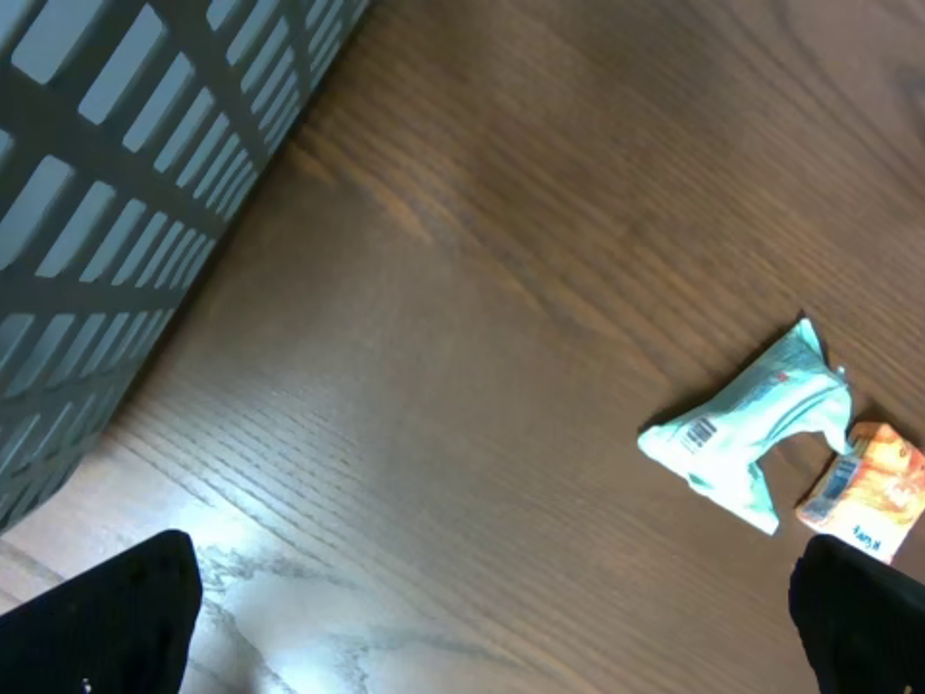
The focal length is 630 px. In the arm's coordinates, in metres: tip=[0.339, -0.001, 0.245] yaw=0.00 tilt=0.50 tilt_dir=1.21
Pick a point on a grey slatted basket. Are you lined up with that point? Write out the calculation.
Grey slatted basket: at (14, 209)
Spot straight below the gripper: (402, 412)
Error right in the image ~ -0.090 m
Error up in the image ~ 0.062 m
Image right, in the arm's axes = (cos(yaw), sin(yaw)) = (cos(0.00), sin(0.00)) = (1.000, 0.000)
Image up, in the arm's axes = (-sin(yaw), cos(yaw)) = (0.000, 1.000)
Move = error right * image right + error up * image up = -0.090 * (1.000, 0.000) + 0.062 * (0.000, 1.000) = (-0.090, 0.062) m
Goal = tip + move = (0.339, -0.001) + (-0.090, 0.062) = (0.249, 0.061) m
Distance to move = sqrt((-0.090)**2 + 0.062**2) = 0.109 m
Lined up (within 0.02 m)? 0.109 >= 0.02, so no
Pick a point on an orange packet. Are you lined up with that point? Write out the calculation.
Orange packet: at (875, 490)
Spot straight below the gripper: (402, 412)
Error right in the image ~ 0.270 m
Error up in the image ~ -0.045 m
Image right, in the arm's axes = (cos(yaw), sin(yaw)) = (cos(0.00), sin(0.00)) = (1.000, 0.000)
Image up, in the arm's axes = (-sin(yaw), cos(yaw)) = (0.000, 1.000)
Move = error right * image right + error up * image up = 0.270 * (1.000, 0.000) + (-0.045) * (0.000, 1.000) = (0.270, -0.045) m
Goal = tip + move = (0.339, -0.001) + (0.270, -0.045) = (0.609, -0.046) m
Distance to move = sqrt(0.270**2 + (-0.045)**2) = 0.274 m
Lined up (within 0.02 m)? 0.274 >= 0.02, so no
